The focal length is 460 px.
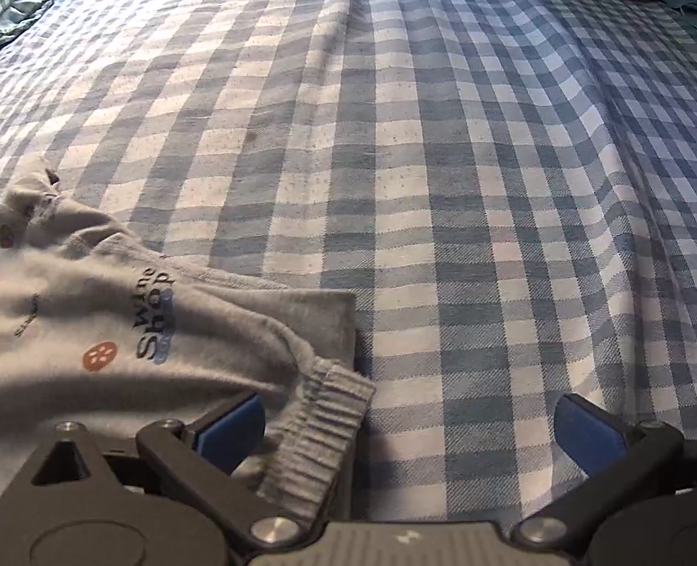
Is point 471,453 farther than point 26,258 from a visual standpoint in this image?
No

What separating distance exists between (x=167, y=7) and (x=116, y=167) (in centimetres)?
33.1

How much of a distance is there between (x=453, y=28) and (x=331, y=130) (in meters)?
0.210

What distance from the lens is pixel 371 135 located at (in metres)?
0.301

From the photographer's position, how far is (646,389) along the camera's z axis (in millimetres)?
188

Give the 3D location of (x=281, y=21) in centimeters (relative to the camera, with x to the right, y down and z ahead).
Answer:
(-7.7, -26.9, 41.7)

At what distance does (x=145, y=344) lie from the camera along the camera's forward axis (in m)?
0.179

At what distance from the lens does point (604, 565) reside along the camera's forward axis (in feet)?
0.138

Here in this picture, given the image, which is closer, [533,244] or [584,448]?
[584,448]

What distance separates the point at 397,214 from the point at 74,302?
180 millimetres

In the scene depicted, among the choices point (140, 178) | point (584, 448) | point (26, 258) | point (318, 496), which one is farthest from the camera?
point (140, 178)

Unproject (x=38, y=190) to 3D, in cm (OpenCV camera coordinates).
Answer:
(-20.0, -5.8, 23.9)

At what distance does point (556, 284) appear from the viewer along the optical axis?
22.8cm

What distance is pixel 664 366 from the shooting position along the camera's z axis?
0.637ft

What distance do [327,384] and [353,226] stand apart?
0.107 metres

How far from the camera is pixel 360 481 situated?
178 millimetres

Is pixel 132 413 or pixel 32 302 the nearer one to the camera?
pixel 132 413

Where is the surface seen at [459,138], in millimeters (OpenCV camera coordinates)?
(74, -100, 296)

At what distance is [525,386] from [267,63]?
1.082 feet

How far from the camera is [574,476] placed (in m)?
0.157

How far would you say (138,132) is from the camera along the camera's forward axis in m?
0.317

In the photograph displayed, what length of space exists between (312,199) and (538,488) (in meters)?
0.197

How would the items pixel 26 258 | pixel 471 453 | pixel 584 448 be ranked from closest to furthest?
pixel 584 448, pixel 471 453, pixel 26 258
